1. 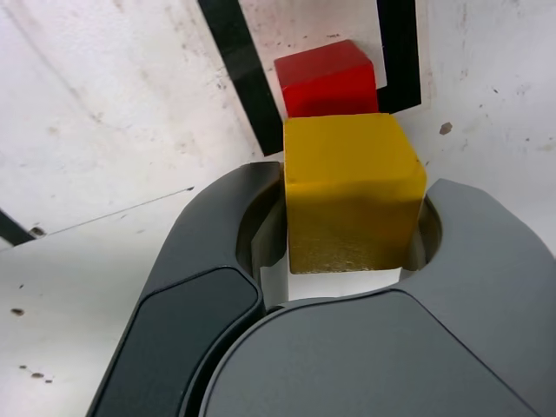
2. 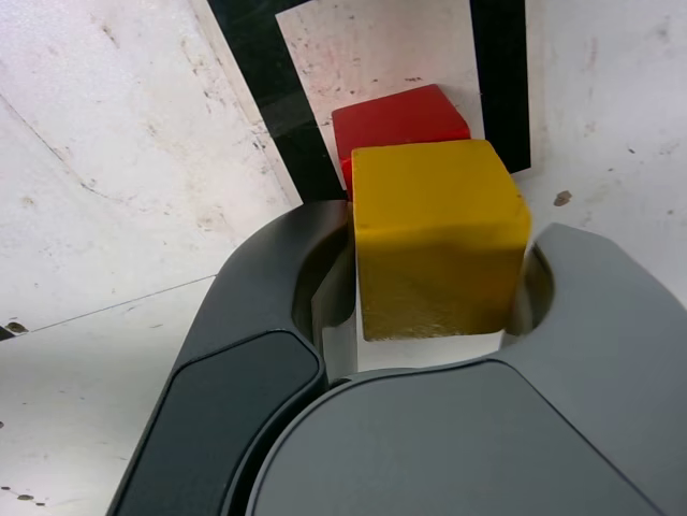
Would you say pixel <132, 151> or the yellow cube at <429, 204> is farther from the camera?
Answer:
pixel <132, 151>
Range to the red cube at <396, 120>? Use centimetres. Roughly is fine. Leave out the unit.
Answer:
14
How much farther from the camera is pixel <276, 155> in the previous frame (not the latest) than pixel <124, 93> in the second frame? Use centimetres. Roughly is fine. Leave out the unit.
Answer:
7
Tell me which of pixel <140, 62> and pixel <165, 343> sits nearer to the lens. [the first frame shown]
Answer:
pixel <165, 343>
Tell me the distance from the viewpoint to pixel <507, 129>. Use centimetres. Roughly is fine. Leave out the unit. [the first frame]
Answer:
21
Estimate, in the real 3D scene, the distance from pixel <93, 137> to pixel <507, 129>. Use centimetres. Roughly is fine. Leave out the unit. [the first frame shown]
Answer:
25
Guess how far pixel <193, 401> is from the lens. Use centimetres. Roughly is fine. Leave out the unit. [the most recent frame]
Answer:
7
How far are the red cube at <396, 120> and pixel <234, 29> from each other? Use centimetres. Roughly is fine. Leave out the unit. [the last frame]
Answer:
6
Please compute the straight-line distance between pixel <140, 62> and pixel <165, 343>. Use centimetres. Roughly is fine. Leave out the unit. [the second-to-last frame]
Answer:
15
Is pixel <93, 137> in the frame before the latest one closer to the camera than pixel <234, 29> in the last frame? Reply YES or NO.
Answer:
NO
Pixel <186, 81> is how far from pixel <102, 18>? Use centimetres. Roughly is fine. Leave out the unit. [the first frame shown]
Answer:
5
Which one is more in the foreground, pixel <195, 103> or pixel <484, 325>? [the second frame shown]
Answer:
pixel <484, 325>
